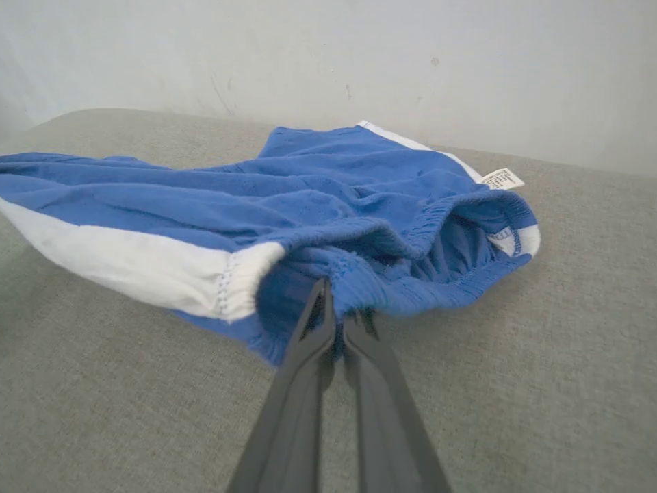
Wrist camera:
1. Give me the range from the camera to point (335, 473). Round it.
14 cm, roughly.
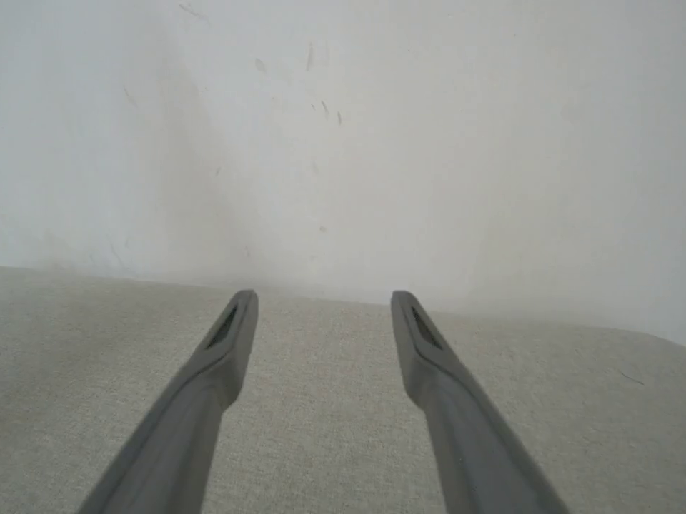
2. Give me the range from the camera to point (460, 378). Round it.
8 cm, roughly.
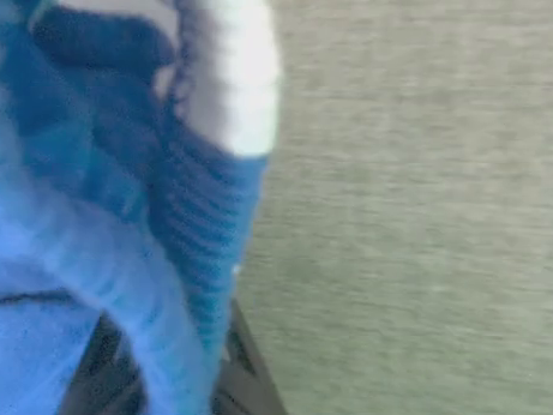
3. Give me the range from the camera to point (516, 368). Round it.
12 cm, roughly.
